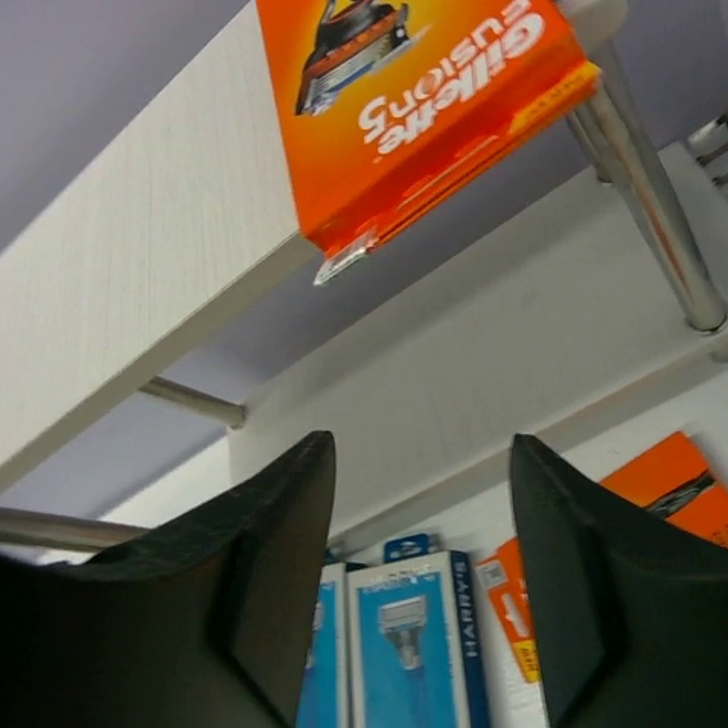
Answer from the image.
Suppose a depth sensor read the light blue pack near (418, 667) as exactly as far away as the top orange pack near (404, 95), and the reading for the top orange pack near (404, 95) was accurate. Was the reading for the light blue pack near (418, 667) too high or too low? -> too low
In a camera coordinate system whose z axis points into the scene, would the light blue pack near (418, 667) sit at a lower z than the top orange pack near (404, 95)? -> no
